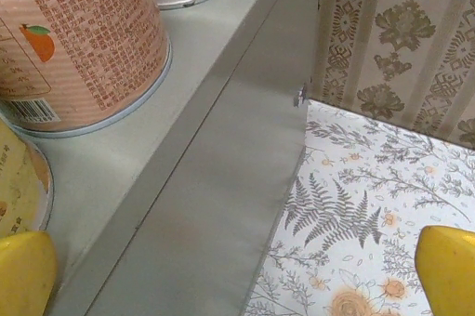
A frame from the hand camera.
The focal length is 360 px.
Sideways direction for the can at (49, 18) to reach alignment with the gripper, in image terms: right.
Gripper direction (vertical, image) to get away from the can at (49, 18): down.
